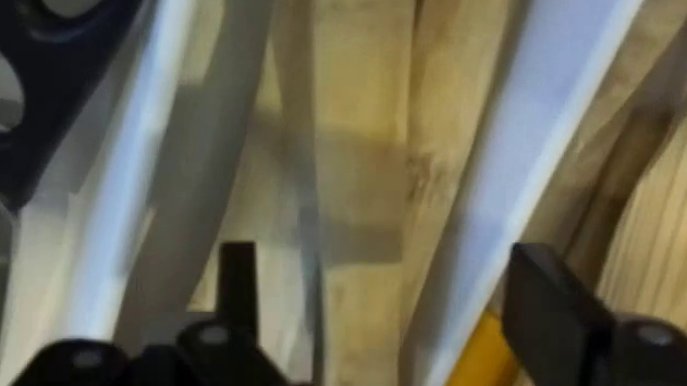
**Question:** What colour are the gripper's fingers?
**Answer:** Black

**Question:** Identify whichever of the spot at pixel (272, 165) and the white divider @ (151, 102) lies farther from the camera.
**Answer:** The spot at pixel (272, 165).

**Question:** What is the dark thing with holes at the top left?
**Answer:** It looks like the looped handle of a pair of scissors.

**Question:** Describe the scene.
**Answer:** This is a blurry close-up of pale wooden surfaces with long white strips running between them. Black gripper fingers show at the bottom, with a bit of something yellow near the right one. A dark object with holes is at the top left.

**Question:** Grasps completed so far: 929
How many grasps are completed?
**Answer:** 929 grasps

